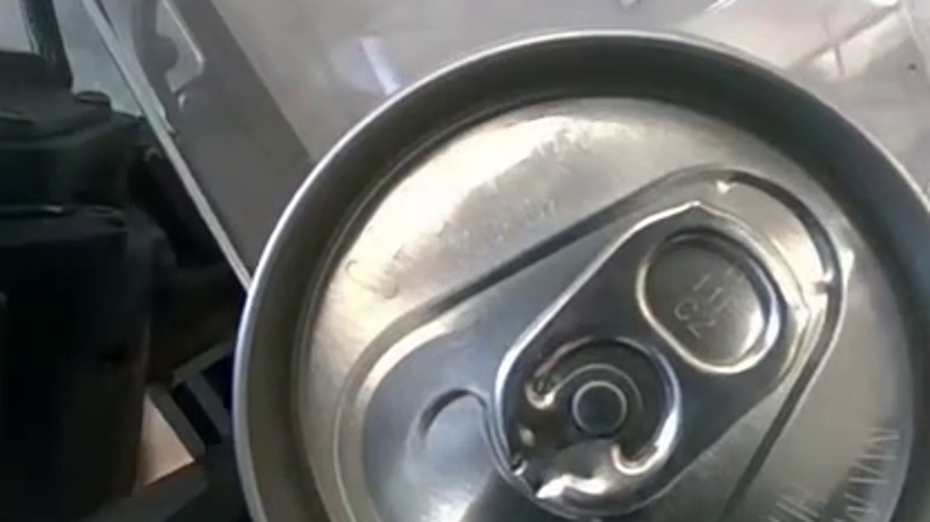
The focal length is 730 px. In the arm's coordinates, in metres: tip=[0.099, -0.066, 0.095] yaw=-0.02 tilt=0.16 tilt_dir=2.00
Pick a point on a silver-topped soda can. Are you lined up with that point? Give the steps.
Silver-topped soda can: at (607, 364)
Where the gripper would land: (597, 407)
Error right in the image ≈ 0.000 m
Error up in the image ≈ 0.019 m
Image right, in the arm's axes = (cos(yaw), sin(yaw)) = (cos(-0.02), sin(-0.02)) = (1.000, -0.020)
Image up, in the arm's axes = (-sin(yaw), cos(yaw)) = (0.020, 1.000)
Move = error right * image right + error up * image up = 0.000 * (1.000, -0.020) + 0.019 * (0.020, 1.000) = (0.000, 0.019) m
New position = tip + move = (0.099, -0.066) + (0.000, 0.019) = (0.099, -0.047) m
Length of the move = sqrt(0.000^2 + 0.019^2) = 0.019 m
Lined up (within 0.02 m)? 0.019 < 0.02, so yes
